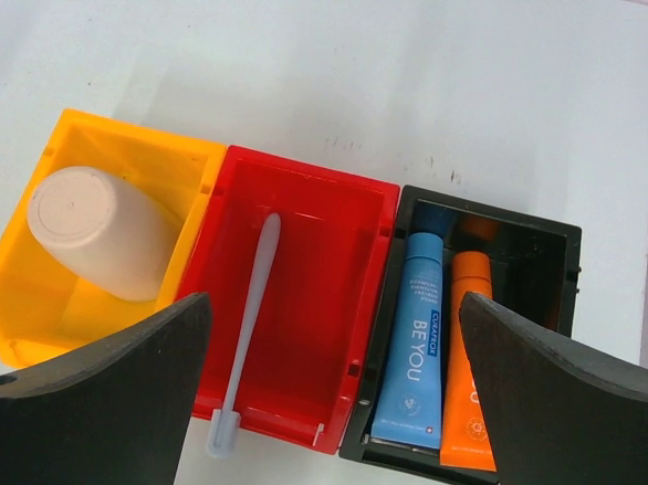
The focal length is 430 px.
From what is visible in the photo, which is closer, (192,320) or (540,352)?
(540,352)

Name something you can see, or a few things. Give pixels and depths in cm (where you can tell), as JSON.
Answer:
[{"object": "red bin", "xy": [312, 306], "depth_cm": 34.2}, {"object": "blue toothpaste", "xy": [413, 339], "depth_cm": 29.2}, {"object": "black bin", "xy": [532, 263], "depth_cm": 31.0}, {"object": "beige cup", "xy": [102, 230], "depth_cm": 25.3}, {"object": "whitish toothbrush", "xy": [250, 318], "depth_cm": 30.9}, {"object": "yellow bin", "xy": [45, 263]}]

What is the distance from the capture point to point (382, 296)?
0.865 feet

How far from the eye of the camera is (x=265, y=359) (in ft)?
1.079

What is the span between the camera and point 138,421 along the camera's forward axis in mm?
96

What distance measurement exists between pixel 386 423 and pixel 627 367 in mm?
213

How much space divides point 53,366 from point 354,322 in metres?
0.195

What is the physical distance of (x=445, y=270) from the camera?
336 mm

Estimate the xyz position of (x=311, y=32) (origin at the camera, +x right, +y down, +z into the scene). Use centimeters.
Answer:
(-1.2, -20.4, 42.3)

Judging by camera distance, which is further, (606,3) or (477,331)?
(606,3)

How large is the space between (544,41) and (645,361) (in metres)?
0.307

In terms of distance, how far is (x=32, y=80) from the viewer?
0.412m

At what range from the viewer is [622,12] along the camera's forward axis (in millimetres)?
425

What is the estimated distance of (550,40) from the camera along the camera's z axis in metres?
0.417

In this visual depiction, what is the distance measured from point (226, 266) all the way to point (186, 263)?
3.8 cm

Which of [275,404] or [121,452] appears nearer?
[121,452]

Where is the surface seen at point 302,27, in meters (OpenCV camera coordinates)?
(-0.021, -0.210, 0.425)

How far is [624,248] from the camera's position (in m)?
0.354
